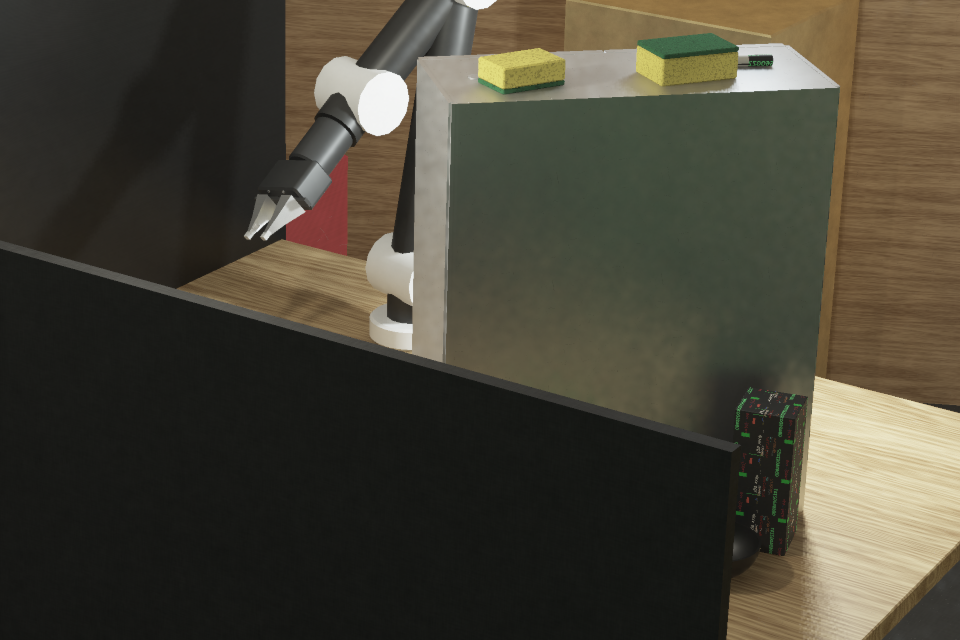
Q: Distance from the spot at pixel (30,400) to the box at (770,464)?
A: roughly 3.0 ft
Q: How far from the camera would you say the box at (770,464) is?
A: Around 9.8 ft.
Q: So how far is the spot at pixel (777,507) from the sponge at (687,59)?
A: Approximately 1.9 ft.
Q: how far behind the spot at pixel (30,400), depth-wise, is the spot at pixel (321,107)?
A: The spot at pixel (321,107) is 2.0 ft farther back.
Q: Seen from the camera, which is farther off, the spot at pixel (679,31) or the spot at pixel (213,445)?
A: The spot at pixel (679,31).
